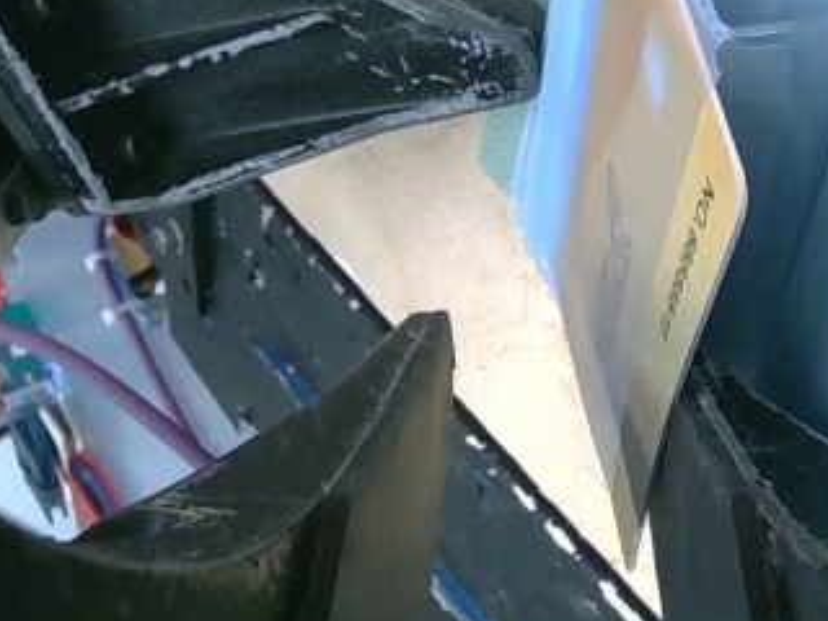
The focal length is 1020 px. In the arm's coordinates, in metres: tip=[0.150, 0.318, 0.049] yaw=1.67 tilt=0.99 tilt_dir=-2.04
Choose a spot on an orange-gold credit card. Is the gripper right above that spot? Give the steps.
Orange-gold credit card: at (658, 208)
Where the gripper would land: (595, 312)
Offset right in the picture ≈ 0.019 m
Offset up in the picture ≈ 0.025 m
Picture right, in the arm's axes = (cos(yaw), sin(yaw)) = (cos(1.67), sin(1.67)) = (-0.099, 0.995)
Picture up, in the arm's axes = (-sin(yaw), cos(yaw)) = (-0.995, -0.099)
Move = offset right × picture right + offset up × picture up = 0.019 × (-0.099, 0.995) + 0.025 × (-0.995, -0.099) = (-0.027, 0.016) m
Target = tip + move = (0.150, 0.318) + (-0.027, 0.016) = (0.123, 0.334) m
Length of the move = √((-0.027)² + 0.016²) = 0.031 m
Lined up (within 0.02 m)? 0.031 ≥ 0.02, so no
